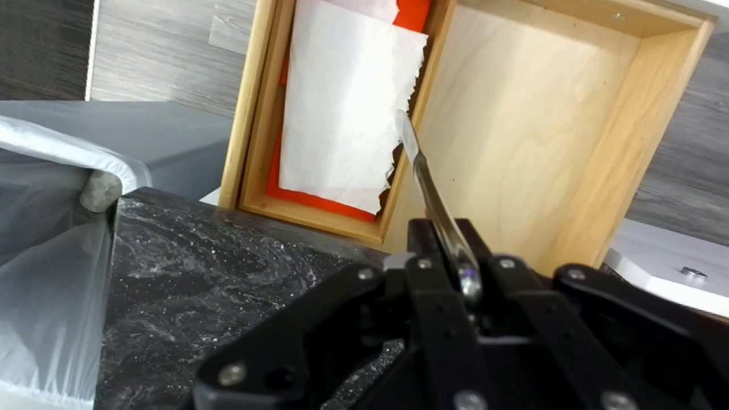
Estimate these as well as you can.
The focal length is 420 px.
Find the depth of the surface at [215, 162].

Looks like 79.9 cm.

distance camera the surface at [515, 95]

Roughly 45.5 cm.

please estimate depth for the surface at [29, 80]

Its depth is about 122.2 cm.

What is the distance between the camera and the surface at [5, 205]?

Somewhere near 72.3 cm.

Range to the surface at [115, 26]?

Estimated at 116.8 cm.

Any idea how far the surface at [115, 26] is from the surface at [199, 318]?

The distance is about 114.9 cm.

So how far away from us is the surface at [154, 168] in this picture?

That's 56.6 cm.

